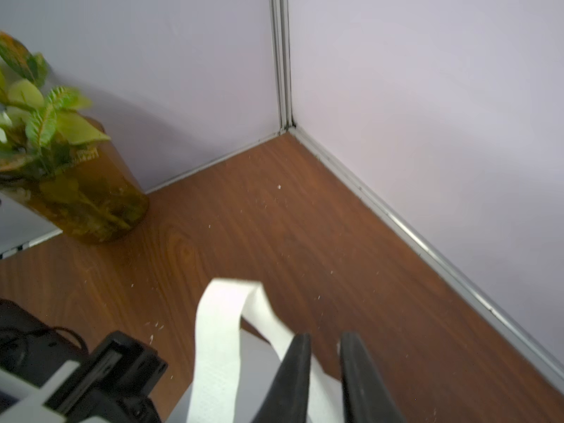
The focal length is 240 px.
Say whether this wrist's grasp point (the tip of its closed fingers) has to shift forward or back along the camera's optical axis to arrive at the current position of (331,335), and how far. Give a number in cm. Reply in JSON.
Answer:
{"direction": "forward", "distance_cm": 31.0}

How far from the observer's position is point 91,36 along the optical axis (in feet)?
1.417

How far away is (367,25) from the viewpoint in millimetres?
369

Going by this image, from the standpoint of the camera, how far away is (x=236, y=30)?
0.526 metres

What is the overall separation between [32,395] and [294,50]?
642mm

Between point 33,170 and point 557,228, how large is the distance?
69.8 cm

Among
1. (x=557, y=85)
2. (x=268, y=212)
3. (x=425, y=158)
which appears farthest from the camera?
(x=268, y=212)

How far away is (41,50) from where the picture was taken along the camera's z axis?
42.0cm

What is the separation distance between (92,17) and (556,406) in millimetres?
927

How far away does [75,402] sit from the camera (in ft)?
0.549

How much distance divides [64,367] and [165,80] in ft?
1.626

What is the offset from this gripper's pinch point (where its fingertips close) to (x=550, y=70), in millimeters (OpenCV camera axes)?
(256, -187, 116)

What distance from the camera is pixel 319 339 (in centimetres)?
40.0

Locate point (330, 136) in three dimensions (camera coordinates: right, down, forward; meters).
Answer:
(0.128, -0.177, 0.594)

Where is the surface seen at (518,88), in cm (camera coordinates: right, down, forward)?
(26.7, -13.0, 23.5)

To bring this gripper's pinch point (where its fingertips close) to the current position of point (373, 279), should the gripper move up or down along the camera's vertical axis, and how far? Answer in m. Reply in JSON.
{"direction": "down", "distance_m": 0.076}

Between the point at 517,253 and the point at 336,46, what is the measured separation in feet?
1.465

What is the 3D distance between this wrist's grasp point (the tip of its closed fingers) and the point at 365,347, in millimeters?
359

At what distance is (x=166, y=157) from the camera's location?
2.052ft

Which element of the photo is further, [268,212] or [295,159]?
[295,159]

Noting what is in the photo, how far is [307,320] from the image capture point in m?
0.420

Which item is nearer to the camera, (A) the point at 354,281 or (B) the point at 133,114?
(A) the point at 354,281

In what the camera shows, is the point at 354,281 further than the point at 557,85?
Yes

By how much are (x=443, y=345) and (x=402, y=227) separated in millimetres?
212

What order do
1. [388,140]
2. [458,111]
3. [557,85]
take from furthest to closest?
[388,140] > [458,111] > [557,85]

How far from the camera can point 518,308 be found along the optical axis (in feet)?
1.093

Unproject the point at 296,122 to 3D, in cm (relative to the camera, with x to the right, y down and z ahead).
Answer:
(4.9, -25.2, 71.7)
